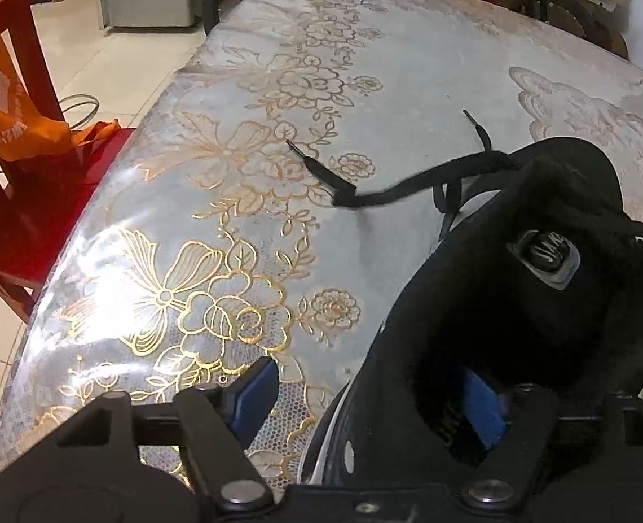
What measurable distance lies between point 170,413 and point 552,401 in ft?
0.29

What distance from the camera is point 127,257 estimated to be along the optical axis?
0.758ft

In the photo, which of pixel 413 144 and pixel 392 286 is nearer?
pixel 392 286

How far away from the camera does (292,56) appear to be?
0.37 meters

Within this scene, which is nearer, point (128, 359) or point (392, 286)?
point (128, 359)

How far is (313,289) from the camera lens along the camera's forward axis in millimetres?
233

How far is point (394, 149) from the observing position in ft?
1.01

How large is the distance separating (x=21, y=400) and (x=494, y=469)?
0.23 m

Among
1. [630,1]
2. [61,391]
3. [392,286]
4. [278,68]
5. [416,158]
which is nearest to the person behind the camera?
[61,391]

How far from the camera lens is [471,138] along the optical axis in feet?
1.08

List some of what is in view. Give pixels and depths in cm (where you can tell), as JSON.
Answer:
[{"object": "black lace", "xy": [391, 189]}, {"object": "black shoe", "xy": [527, 288]}, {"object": "floral table", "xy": [357, 68], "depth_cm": 37.3}]

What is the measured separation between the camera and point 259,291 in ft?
0.75

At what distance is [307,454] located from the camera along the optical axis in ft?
0.60

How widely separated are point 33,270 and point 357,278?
0.63 m

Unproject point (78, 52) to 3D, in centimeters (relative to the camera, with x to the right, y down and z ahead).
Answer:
(-127.5, -105.3, 169.5)

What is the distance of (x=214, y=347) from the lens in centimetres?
20.7

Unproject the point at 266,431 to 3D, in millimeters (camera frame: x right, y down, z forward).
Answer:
(-27, 79, 186)

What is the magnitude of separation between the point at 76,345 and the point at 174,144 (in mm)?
159
